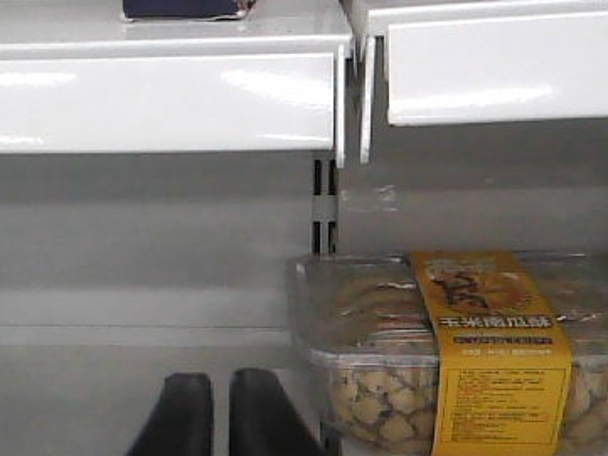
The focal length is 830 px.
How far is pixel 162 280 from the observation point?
0.657m

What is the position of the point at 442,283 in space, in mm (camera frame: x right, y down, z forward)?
(93, 38, 577)

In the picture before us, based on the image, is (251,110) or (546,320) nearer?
(251,110)

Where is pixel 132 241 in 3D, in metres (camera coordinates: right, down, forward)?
(-0.134, 0.011, 0.646)

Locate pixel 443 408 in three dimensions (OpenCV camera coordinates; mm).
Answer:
(83, 108, 513)

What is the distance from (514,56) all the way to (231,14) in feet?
0.344

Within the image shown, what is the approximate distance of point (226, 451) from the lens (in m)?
0.109

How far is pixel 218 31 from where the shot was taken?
0.277 metres

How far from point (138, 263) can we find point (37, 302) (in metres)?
0.092

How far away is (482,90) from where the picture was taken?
241mm

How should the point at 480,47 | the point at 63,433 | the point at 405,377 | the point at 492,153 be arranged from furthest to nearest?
the point at 492,153 > the point at 63,433 > the point at 405,377 > the point at 480,47

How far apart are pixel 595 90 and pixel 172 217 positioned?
43.9 cm

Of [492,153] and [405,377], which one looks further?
[492,153]

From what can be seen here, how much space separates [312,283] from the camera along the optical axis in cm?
59.9

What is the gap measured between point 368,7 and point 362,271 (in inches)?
14.48

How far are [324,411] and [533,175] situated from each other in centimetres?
23.3

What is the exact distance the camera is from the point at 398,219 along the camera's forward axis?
0.642 metres

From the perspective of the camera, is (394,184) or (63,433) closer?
(63,433)

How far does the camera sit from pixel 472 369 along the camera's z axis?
499 mm

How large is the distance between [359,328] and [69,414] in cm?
22.3

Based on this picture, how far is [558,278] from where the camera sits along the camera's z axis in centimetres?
59.5

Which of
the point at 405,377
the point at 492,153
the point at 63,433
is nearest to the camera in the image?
the point at 405,377

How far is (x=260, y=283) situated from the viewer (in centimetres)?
65.9
